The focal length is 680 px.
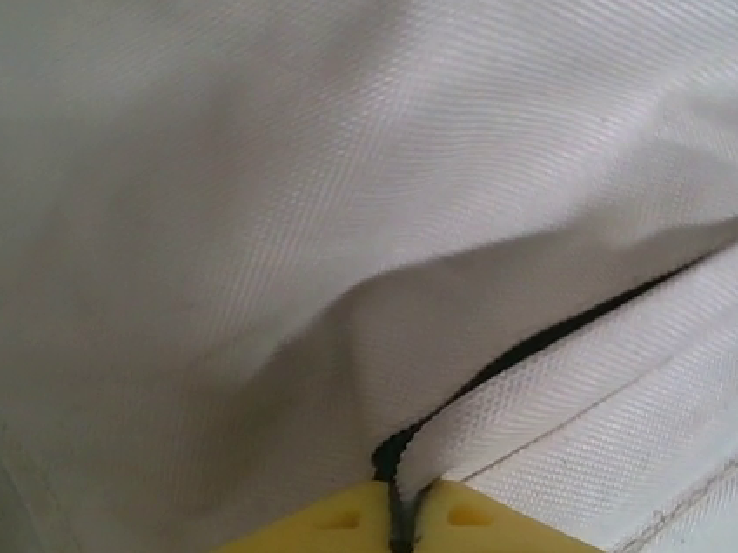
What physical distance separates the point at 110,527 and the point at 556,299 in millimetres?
79

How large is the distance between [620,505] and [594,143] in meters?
0.060

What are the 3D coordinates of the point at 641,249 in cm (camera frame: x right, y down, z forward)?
(4.7, -0.5, 11.6)

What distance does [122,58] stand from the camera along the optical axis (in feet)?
0.340

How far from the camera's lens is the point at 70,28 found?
0.335 feet

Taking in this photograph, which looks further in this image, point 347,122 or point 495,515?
point 347,122

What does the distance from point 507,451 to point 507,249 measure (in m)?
0.033

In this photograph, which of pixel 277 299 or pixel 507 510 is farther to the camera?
pixel 277 299

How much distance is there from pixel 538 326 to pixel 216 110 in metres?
0.061

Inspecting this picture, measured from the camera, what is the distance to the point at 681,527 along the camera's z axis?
0.404 ft

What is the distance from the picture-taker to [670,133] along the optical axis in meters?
0.116

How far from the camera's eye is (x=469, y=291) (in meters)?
0.108

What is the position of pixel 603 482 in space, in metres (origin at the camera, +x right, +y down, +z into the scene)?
(0.037, 0.033, 0.107)

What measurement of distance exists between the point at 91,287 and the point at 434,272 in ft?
0.176

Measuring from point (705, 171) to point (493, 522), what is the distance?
0.257ft

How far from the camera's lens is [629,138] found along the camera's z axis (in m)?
0.113

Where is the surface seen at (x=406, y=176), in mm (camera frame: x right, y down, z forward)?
(6, -16, 106)

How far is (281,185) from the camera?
0.334 ft

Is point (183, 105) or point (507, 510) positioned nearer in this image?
point (507, 510)

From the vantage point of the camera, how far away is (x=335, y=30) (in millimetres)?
100

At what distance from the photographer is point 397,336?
104 mm
